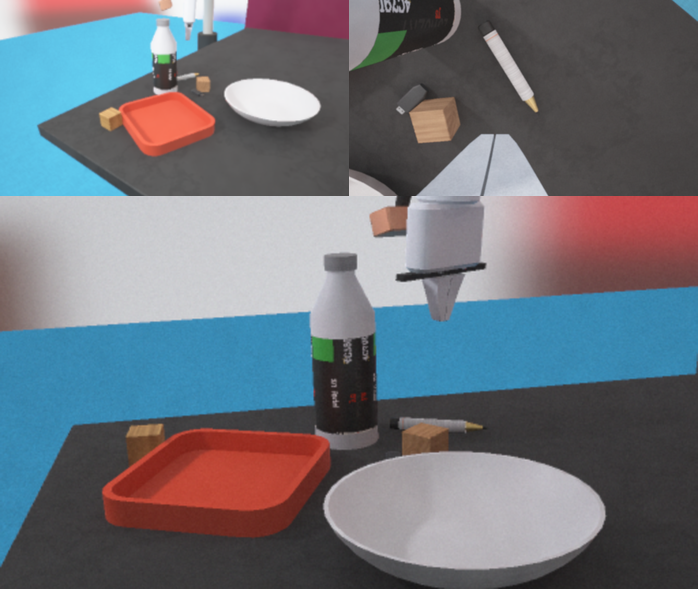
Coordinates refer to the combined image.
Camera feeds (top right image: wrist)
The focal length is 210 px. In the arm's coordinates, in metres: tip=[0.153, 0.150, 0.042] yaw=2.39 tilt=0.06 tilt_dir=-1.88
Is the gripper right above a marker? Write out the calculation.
Marker: at (507, 64)
Going straight down, the gripper lands at: (510, 77)
Gap right in the image ≈ -0.002 m
Gap up in the image ≈ 0.012 m
Image right, in the arm's axes = (cos(yaw), sin(yaw)) = (cos(2.39), sin(2.39)) = (-0.731, 0.683)
Image up, in the arm's axes = (-sin(yaw), cos(yaw)) = (-0.683, -0.731)
Move = gap right × image right + gap up × image up = -0.002 × (-0.731, 0.683) + 0.012 × (-0.683, -0.731) = (-0.007, -0.010) m
Target = tip + move = (0.153, 0.150) + (-0.007, -0.010) = (0.146, 0.140) m
Distance to move = √((-0.007)² + (-0.010)²) = 0.012 m
Lined up (within 0.02 m)? 0.012 < 0.02, so yes
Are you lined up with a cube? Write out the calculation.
Cube: at (435, 120)
Going straight down, the gripper lands at: (510, 77)
Gap right in the image ≈ -0.063 m
Gap up in the image ≈ -0.031 m
Image right, in the arm's axes = (cos(yaw), sin(yaw)) = (cos(2.39), sin(2.39)) = (-0.731, 0.683)
Image up, in the arm's axes = (-sin(yaw), cos(yaw)) = (-0.683, -0.731)
Move = gap right × image right + gap up × image up = -0.063 × (-0.731, 0.683) + (-0.031) × (-0.683, -0.731) = (0.067, -0.020) m
Target = tip + move = (0.153, 0.150) + (0.067, -0.020) = (0.220, 0.130) m
Distance to move = √(0.067² + (-0.020)²) = 0.070 m
Lined up (within 0.02 m)? 0.070 ≥ 0.02, so no
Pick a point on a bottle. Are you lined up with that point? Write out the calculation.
Bottle: at (384, 7)
Going straight down, the gripper lands at: (510, 77)
Gap right in the image ≈ -0.041 m
Gap up in the image ≈ 0.054 m
Image right, in the arm's axes = (cos(yaw), sin(yaw)) = (cos(2.39), sin(2.39)) = (-0.731, 0.683)
Image up, in the arm's axes = (-sin(yaw), cos(yaw)) = (-0.683, -0.731)
Move = gap right × image right + gap up × image up = -0.041 × (-0.731, 0.683) + 0.054 × (-0.683, -0.731) = (-0.007, -0.067) m
Target = tip + move = (0.153, 0.150) + (-0.007, -0.067) = (0.146, 0.083) m
Distance to move = √((-0.007)² + (-0.067)²) = 0.067 m
Lined up (within 0.02 m)? 0.067 ≥ 0.02, so no
